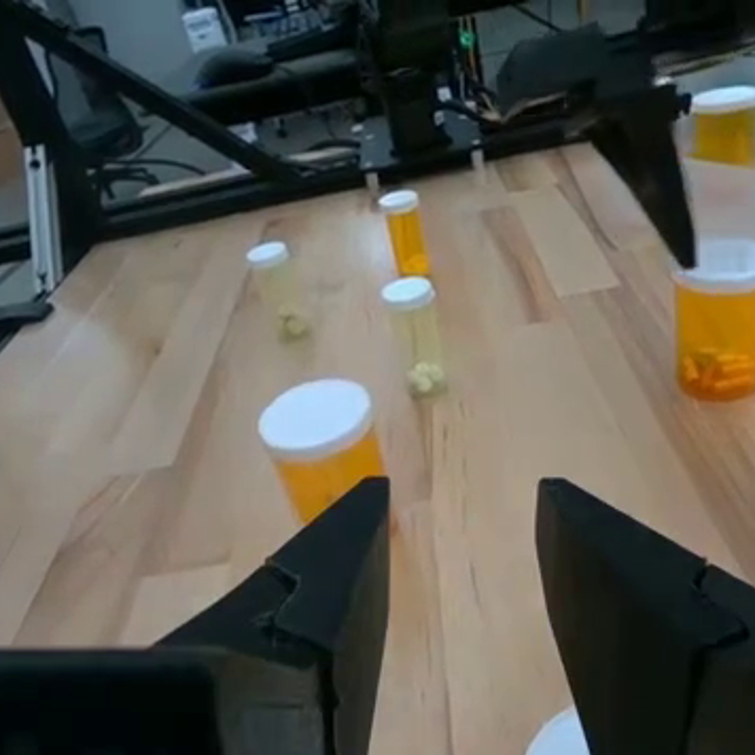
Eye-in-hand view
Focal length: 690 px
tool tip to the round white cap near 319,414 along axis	15 centimeters.
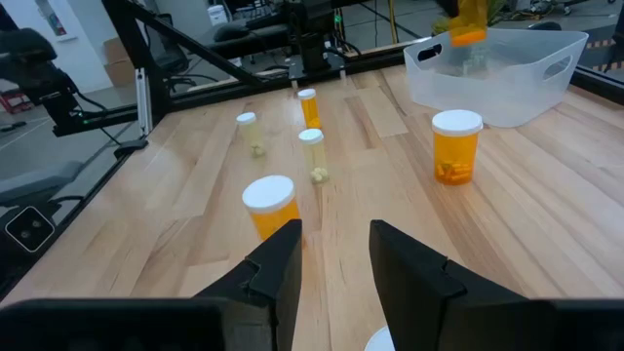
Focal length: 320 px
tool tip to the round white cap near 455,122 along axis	21 centimeters.
